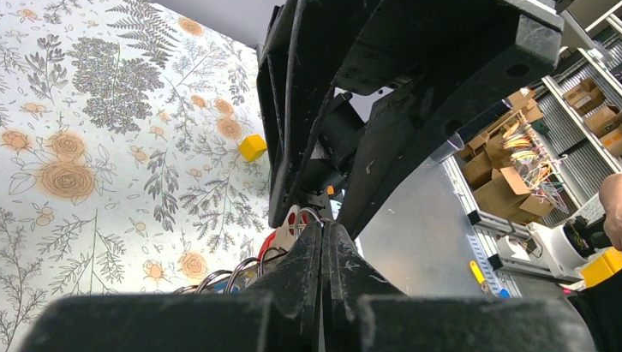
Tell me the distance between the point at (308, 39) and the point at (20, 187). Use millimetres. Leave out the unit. 333
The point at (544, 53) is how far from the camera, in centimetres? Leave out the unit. 11.1
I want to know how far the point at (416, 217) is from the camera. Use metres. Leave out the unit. 0.685
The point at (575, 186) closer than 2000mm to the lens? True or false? False.
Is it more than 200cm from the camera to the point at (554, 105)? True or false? True.
